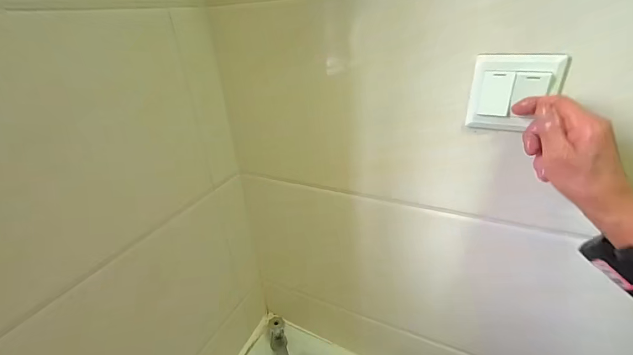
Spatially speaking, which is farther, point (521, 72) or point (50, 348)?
point (50, 348)

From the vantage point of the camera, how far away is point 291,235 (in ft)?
2.576

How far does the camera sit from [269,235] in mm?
753

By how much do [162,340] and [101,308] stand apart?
17.4cm

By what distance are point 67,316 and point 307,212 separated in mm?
487

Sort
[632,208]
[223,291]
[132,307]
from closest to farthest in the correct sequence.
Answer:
1. [632,208]
2. [132,307]
3. [223,291]

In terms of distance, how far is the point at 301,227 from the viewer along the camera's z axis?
0.792 m

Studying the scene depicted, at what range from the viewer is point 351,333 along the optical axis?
100.1 centimetres

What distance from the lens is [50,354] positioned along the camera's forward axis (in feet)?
1.362

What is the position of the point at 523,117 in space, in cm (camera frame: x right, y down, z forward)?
(24.5, -7.1, 36.6)

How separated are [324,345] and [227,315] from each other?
25.7 cm

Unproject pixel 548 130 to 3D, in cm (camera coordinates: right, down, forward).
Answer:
(24.8, -5.0, 33.1)

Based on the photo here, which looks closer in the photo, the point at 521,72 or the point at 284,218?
the point at 521,72

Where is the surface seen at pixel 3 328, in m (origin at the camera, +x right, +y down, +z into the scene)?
(-0.344, 0.166, 0.340)

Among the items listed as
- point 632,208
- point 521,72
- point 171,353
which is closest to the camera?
point 632,208

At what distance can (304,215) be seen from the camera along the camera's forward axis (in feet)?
2.555

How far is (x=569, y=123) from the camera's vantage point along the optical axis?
315 millimetres

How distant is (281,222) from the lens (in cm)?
75.9

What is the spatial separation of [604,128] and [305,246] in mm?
637

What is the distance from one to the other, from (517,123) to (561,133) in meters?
0.057

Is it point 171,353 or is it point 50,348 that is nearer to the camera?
point 50,348

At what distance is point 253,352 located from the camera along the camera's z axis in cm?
76.6

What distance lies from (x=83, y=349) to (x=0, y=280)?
0.662 feet
